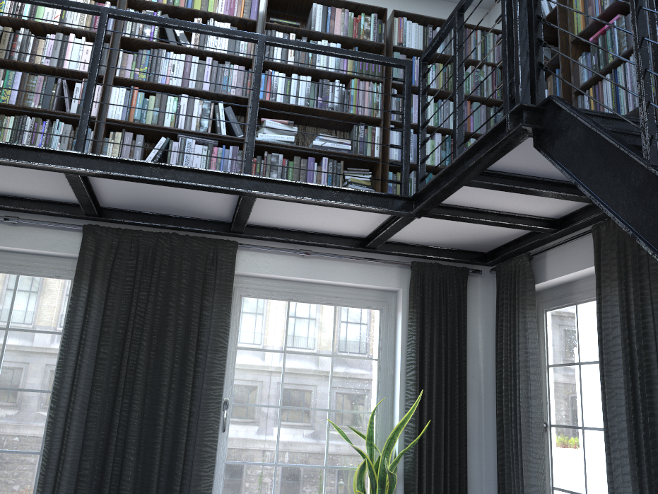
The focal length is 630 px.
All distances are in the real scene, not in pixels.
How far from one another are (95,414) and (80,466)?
0.27 m

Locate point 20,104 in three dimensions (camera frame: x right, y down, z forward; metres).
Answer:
(-1.85, -0.85, 3.68)

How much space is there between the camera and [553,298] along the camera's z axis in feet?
12.7

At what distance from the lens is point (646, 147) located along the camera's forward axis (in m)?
1.72

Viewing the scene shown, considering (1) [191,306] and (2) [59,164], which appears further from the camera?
(1) [191,306]

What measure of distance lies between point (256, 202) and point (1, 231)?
157 centimetres

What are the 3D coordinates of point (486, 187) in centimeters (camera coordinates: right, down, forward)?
(74, -28, 292)

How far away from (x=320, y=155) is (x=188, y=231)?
0.99 m

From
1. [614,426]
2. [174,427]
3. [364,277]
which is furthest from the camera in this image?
[364,277]

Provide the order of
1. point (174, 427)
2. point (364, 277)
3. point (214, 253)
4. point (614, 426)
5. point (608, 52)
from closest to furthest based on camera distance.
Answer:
point (608, 52) < point (614, 426) < point (174, 427) < point (214, 253) < point (364, 277)

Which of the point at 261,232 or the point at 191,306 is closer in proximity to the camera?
the point at 191,306

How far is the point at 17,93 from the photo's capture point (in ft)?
12.1

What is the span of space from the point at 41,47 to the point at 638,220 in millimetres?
3522

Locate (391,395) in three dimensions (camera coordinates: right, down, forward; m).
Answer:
(0.41, 0.98, 4.19)

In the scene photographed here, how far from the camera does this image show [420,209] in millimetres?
3257

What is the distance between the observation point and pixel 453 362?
4095mm

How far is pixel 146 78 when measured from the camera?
3892 millimetres

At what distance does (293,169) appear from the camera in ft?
13.1

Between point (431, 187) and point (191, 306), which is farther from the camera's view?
point (191, 306)

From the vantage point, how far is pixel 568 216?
11.4 ft

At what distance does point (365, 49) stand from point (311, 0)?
51 centimetres

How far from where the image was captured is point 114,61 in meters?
4.09

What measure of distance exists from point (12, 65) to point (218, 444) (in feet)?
8.62
